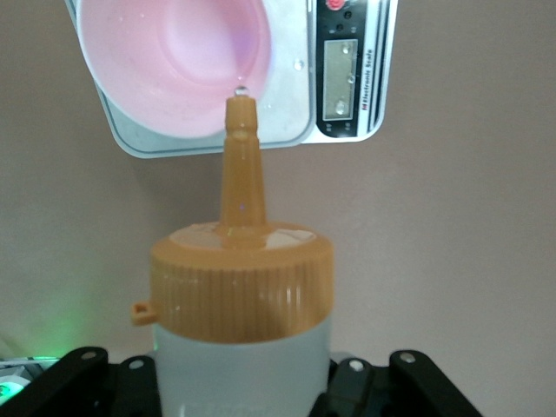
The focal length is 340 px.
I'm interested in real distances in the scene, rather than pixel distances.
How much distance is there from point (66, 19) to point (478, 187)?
35.6cm

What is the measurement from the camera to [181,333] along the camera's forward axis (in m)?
0.087

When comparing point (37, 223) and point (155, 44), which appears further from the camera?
point (37, 223)

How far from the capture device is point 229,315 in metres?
0.088

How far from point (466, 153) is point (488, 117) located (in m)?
0.033

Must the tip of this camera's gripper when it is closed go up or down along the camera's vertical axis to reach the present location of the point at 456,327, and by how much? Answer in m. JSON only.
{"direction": "down", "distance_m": 0.085}

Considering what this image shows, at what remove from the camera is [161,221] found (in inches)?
12.71

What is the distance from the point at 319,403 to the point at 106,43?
16.1cm

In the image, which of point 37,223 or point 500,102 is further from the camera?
point 37,223

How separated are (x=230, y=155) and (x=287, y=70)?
3.05 inches

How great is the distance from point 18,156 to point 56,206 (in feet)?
0.172

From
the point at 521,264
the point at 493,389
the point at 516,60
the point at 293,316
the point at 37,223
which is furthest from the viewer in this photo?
the point at 493,389

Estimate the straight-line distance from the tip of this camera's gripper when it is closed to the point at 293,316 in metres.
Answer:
0.025

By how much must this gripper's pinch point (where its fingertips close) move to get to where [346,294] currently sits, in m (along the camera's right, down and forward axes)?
(0.085, 0.036, 0.216)

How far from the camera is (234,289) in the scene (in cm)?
9.0

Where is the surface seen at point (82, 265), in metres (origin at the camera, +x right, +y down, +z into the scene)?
(-0.209, 0.059, 0.353)

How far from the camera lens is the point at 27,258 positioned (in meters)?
0.347

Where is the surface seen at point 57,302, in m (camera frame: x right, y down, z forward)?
(-0.256, 0.107, 0.384)

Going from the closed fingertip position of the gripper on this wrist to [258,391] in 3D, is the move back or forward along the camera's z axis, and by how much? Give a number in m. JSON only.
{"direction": "back", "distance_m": 0.075}

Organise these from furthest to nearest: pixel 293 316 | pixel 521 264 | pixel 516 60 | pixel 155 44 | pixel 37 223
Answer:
pixel 521 264
pixel 37 223
pixel 516 60
pixel 155 44
pixel 293 316

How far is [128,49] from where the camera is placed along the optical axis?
0.155 meters

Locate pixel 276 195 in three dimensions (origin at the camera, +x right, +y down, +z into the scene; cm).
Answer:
(-0.3, -1.4, 30.9)

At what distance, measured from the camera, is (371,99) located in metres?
0.243

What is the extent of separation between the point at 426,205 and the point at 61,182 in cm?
33.5

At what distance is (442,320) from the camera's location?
40.5cm

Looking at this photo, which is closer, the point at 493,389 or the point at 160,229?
the point at 160,229

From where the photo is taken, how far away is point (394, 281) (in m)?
0.369
